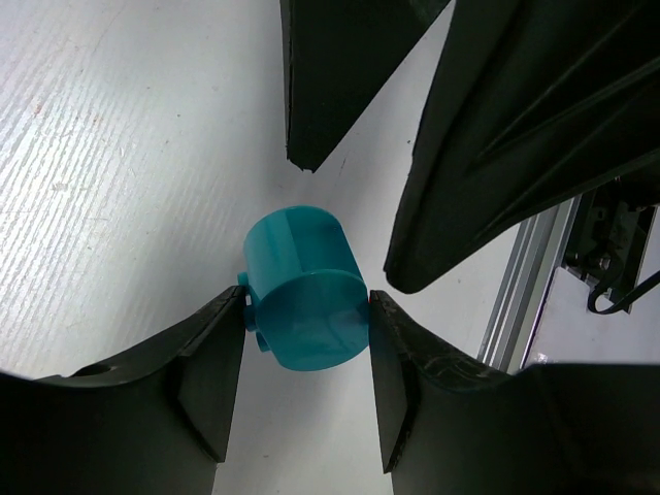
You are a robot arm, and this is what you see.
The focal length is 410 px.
- Estimate the camera's range to the spot at column 416, row 227. Give it in cm. Leave out the unit.
= 8.4
- Estimate the camera's range to the spot at column 353, row 454. Give it in cm. Leave out the unit.
= 25.1
- Estimate the camera's range to the spot at column 219, row 152. Give it in cm. Leave out the unit.
= 20.6
- Estimate the camera's range to the spot at column 524, row 357. Give it in cm. Leave out the unit.
= 31.3
- Estimate the camera's range to the spot at column 299, row 145. Give it in cm. Leave out the unit.
= 14.1
- Estimate the camera's range to the spot at column 430, row 108. Give it in cm. Leave out the unit.
= 7.2
- What's the camera depth reading for the spot at column 479, row 96 (cm)? Leave out the unit.
= 6.5
